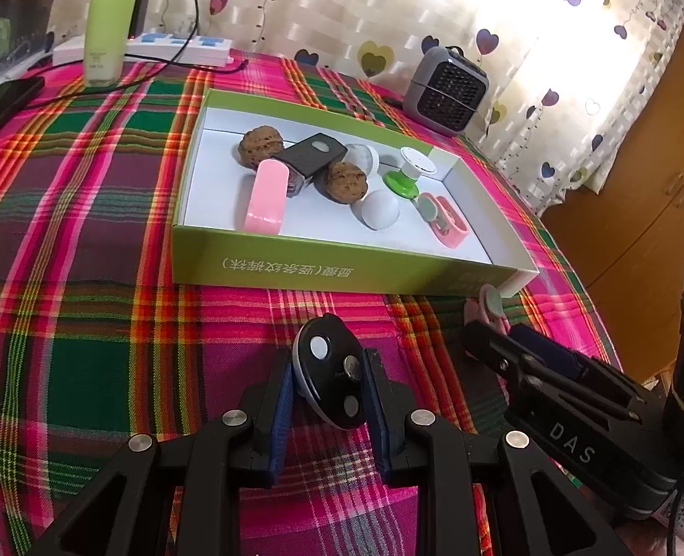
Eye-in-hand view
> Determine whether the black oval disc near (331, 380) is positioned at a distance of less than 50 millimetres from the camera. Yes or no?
No
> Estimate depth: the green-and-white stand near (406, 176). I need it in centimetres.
24.7
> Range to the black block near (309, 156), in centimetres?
18.6
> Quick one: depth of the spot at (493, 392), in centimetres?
16.4
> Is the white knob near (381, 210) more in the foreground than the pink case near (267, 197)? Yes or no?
No
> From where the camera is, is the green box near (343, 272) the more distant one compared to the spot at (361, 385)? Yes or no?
Yes
